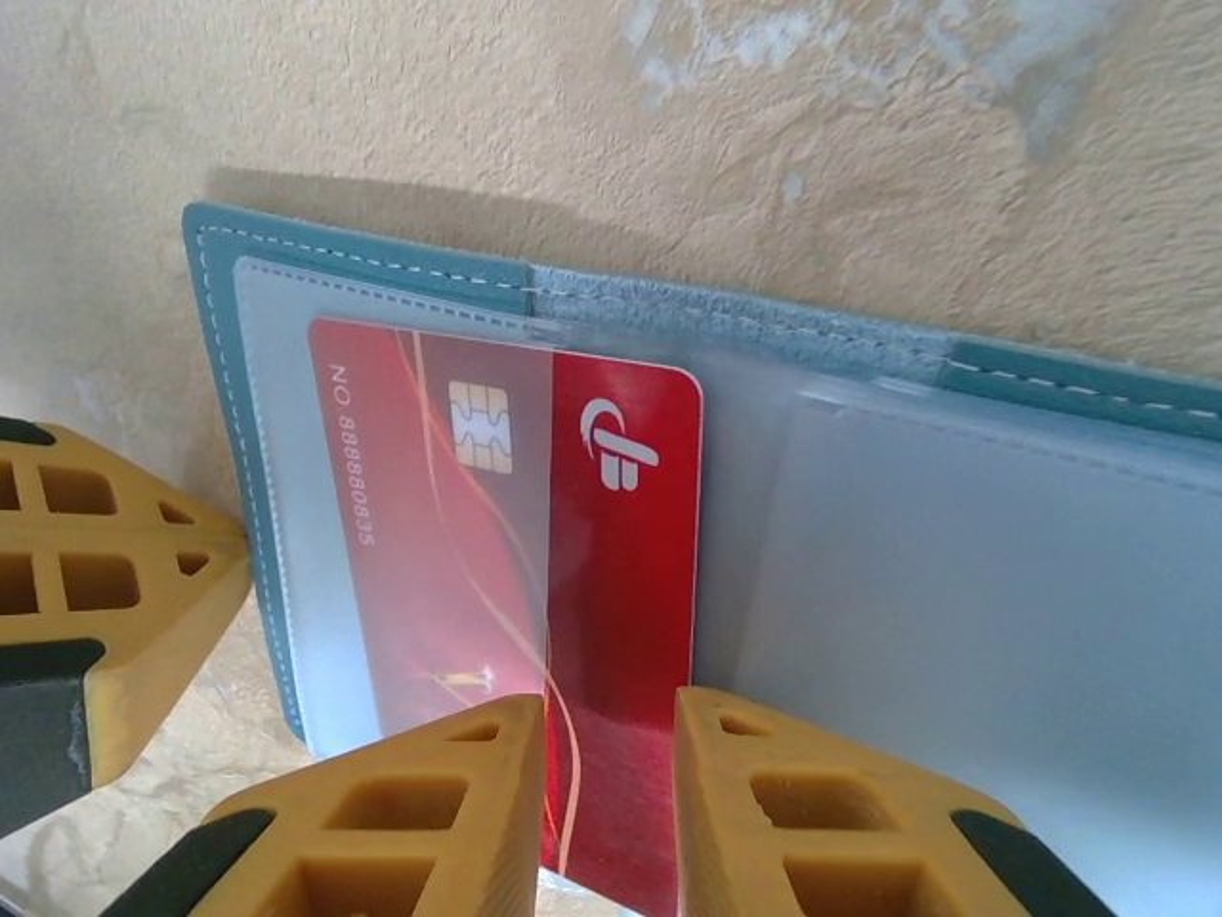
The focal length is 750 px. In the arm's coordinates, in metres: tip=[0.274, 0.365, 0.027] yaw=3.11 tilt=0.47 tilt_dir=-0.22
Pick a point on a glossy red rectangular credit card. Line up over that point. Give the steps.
Glossy red rectangular credit card: pixel (501, 554)
Spot straight below the gripper: (632, 697)
Error right in the image ≈ -0.020 m
Error up in the image ≈ 0.016 m
Image right, in the arm's axes = (cos(yaw), sin(yaw)) = (cos(3.11), sin(3.11)) = (-1.000, 0.032)
Image up, in the arm's axes = (-sin(yaw), cos(yaw)) = (-0.032, -1.000)
Move = error right × image right + error up × image up = -0.020 × (-1.000, 0.032) + 0.016 × (-0.032, -1.000) = (0.019, -0.017) m
New position = tip + move = (0.274, 0.365) + (0.019, -0.017) = (0.293, 0.348) m
Length of the move = √(0.019² + (-0.017)²) = 0.025 m
Lined up before moving (within 0.02 m)? 0.025 ≥ 0.02, so no
